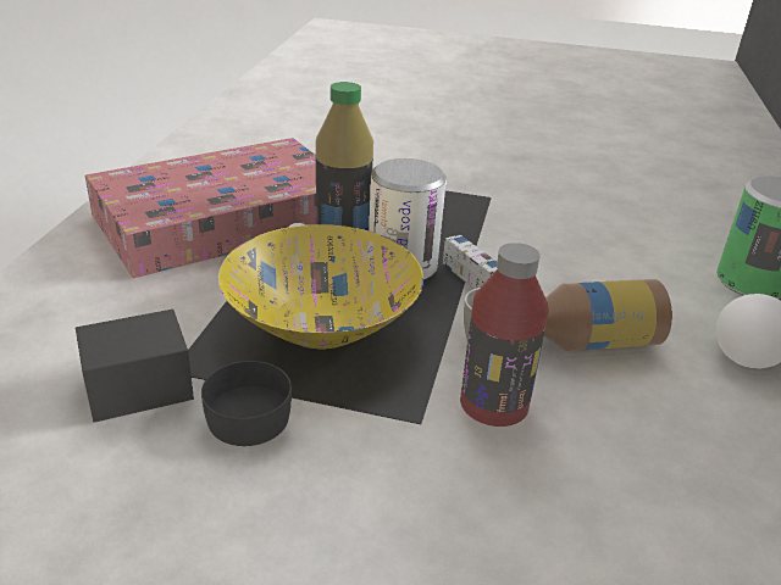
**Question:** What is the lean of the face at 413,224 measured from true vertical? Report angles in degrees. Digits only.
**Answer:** 0

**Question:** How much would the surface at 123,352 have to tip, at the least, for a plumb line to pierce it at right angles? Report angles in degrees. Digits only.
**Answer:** 0

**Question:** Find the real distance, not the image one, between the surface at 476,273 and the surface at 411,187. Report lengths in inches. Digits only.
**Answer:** 4.5

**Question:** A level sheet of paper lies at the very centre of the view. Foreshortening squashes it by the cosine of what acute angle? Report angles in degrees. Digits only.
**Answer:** 57

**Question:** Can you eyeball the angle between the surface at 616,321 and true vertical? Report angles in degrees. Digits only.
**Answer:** 25

